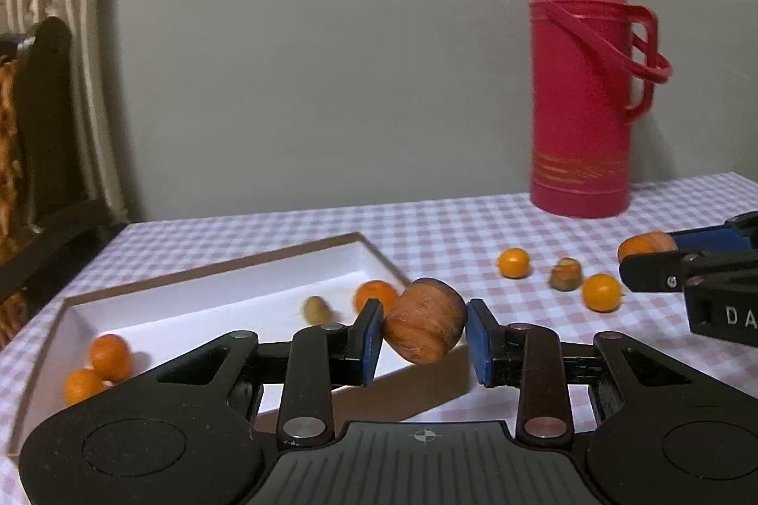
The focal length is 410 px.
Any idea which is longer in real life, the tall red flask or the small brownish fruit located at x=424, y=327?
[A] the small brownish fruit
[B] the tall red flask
B
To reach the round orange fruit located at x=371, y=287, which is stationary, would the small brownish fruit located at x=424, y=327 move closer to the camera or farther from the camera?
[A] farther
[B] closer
A
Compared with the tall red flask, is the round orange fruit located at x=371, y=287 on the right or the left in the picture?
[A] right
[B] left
B
